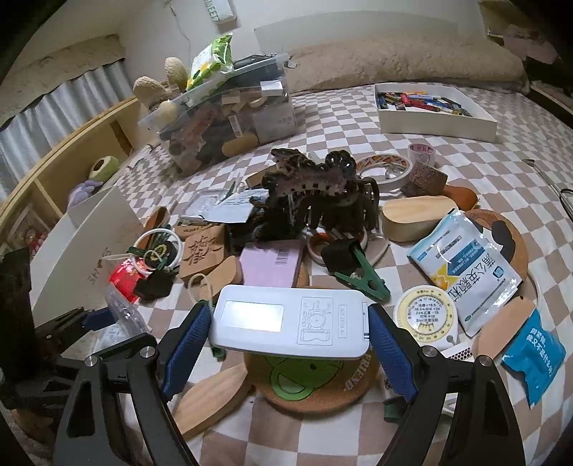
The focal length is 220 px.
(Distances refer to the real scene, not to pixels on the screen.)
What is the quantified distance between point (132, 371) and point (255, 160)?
432mm

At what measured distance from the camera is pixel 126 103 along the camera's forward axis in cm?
65.3

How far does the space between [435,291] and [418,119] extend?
35.4 centimetres

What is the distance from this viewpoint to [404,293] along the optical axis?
0.153 metres

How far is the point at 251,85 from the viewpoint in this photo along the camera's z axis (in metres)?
0.379

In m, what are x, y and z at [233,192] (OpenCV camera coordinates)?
(-0.084, -0.083, 0.324)

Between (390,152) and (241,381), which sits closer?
(241,381)

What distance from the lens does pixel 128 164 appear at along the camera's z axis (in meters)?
0.721

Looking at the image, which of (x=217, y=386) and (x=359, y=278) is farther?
(x=359, y=278)

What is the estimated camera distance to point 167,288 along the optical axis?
0.243 meters

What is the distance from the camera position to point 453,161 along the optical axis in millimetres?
259

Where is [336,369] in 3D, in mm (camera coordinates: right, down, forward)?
(31, 78, 124)

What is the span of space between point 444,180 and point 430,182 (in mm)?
19

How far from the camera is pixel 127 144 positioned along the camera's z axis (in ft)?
3.039

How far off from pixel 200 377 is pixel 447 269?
0.750ft

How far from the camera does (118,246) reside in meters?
0.285

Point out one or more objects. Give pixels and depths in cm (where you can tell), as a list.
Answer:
- bed [340,115]: 48.0 cm
- overfull clear bin [229,125]

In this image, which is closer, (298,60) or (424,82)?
(424,82)
